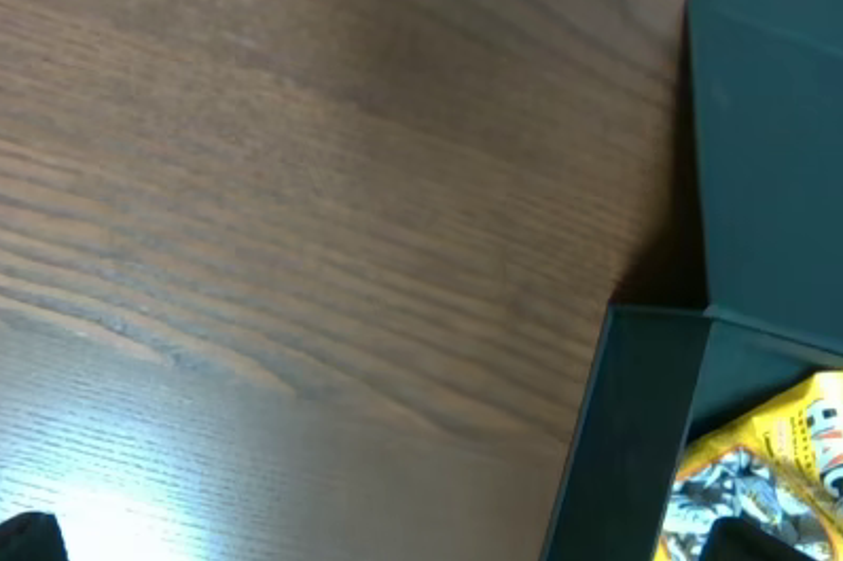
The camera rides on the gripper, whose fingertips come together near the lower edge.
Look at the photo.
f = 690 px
left or right of the jaws: the yellow packet
(A) right (B) left
-> A
How far from the camera would you say the yellow packet is?
(A) 13 inches (B) 9 inches (C) 21 inches (D) 6 inches
-> A
